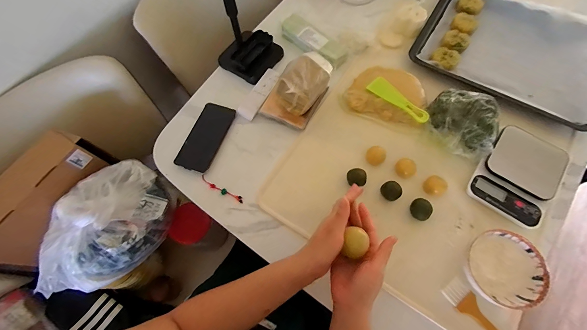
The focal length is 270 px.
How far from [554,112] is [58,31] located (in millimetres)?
1033

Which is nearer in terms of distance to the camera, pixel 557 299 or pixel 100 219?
pixel 100 219

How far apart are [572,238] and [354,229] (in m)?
1.36

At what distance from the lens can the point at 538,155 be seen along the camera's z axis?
514 mm

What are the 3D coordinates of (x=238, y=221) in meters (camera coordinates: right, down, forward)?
(-0.105, 0.108, 0.526)

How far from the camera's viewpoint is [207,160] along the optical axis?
1.876 ft

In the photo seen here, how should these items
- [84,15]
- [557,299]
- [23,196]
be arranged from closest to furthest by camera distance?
[23,196] → [84,15] → [557,299]

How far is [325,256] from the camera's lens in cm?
38.6

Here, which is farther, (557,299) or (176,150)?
(557,299)

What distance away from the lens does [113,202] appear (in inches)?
21.34

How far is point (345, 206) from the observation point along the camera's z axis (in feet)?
1.32

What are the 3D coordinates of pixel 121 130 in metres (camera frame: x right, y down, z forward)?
(-0.451, -0.090, 0.719)

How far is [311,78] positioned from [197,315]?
439 mm

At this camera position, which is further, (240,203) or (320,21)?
(320,21)

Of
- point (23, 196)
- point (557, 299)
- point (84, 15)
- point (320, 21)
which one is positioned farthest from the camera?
point (557, 299)

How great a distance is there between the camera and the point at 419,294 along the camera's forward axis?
0.47 m

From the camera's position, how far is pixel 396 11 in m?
0.68

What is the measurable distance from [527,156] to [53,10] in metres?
0.92

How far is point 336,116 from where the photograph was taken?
1.959 ft

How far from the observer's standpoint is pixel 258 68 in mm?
634

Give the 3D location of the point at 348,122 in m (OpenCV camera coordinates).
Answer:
(0.120, -0.091, 0.593)

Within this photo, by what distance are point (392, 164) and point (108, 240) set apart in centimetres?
57.0

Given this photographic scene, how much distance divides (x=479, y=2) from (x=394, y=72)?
322mm
